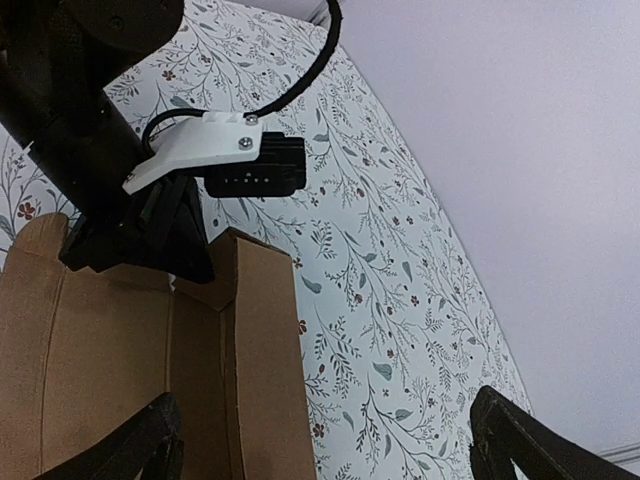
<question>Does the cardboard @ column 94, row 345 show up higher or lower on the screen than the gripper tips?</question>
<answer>Higher.</answer>
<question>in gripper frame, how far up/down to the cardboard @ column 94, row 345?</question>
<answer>Down by 6.4 centimeters.</answer>
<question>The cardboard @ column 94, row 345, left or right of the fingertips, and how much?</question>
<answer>Left by 16.1 centimeters.</answer>
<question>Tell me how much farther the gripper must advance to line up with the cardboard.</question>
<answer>8.5 centimeters.</answer>
